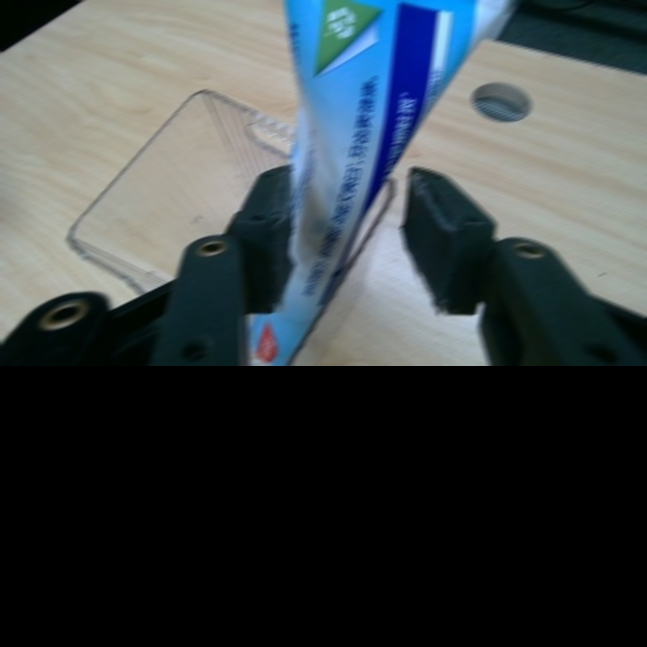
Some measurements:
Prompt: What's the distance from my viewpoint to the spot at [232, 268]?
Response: 63 mm

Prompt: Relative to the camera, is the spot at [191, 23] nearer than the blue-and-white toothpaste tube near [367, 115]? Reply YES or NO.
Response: NO

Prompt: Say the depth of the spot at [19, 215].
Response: 274 mm

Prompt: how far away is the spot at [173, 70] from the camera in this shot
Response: 356 mm

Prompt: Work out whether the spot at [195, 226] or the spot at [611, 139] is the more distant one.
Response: the spot at [611, 139]

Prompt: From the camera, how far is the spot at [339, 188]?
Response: 78 mm

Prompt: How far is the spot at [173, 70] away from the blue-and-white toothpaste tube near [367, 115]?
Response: 351 mm

